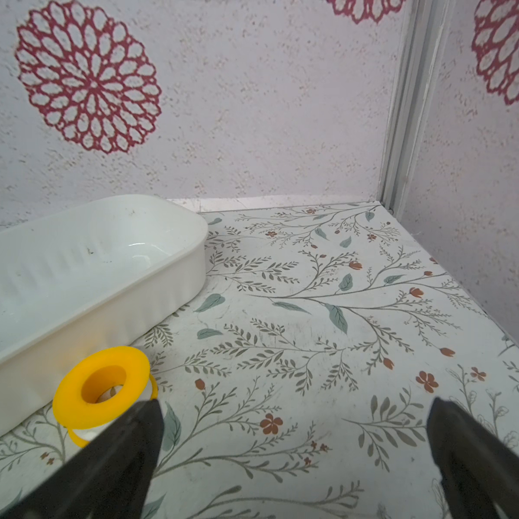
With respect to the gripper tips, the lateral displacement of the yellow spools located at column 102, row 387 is 14.3 centimetres to the left.
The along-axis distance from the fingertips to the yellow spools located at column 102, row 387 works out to 8.8 centimetres.
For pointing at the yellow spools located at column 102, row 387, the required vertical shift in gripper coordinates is down.
